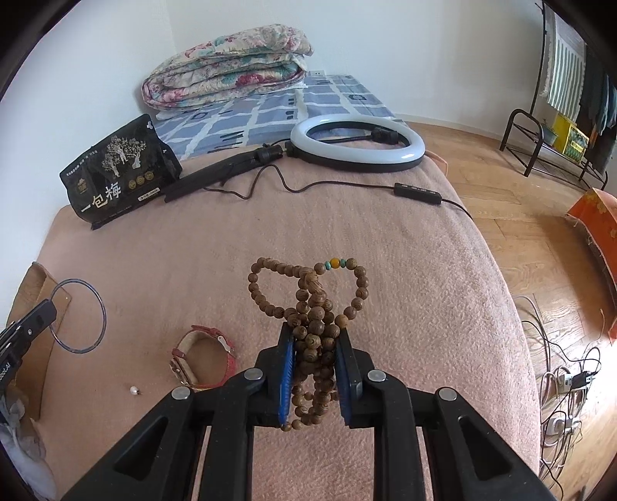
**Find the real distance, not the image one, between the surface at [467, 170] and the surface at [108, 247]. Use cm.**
136.5

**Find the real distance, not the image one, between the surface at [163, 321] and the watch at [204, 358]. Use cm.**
7.0

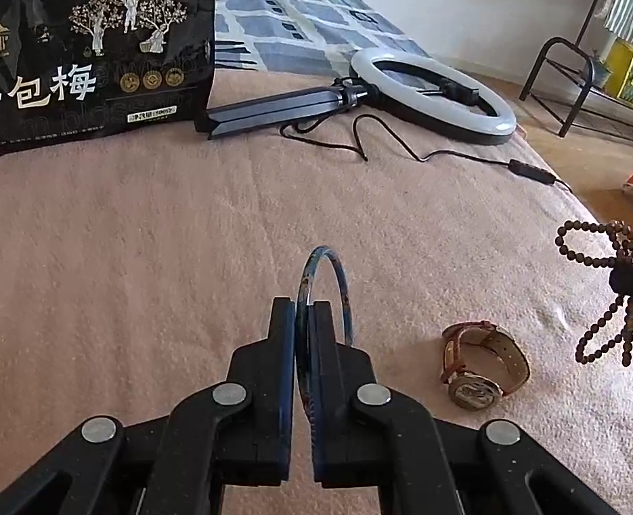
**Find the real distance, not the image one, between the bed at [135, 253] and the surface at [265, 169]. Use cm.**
13.7

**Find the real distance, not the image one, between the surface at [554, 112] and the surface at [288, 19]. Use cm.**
147.3

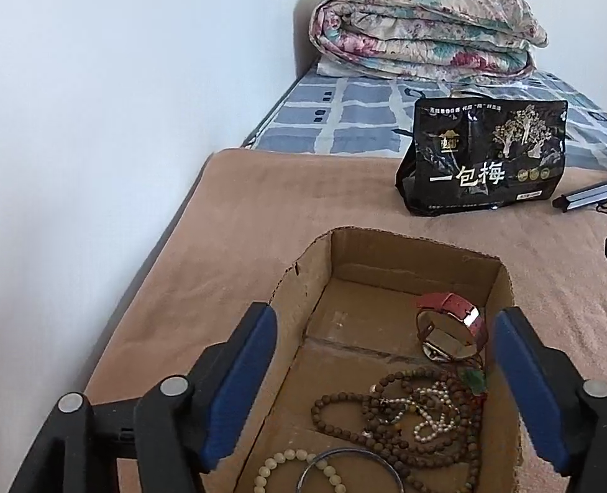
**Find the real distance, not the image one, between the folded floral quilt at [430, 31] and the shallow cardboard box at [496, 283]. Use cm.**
96.4

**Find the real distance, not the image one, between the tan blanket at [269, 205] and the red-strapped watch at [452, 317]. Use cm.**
30.3

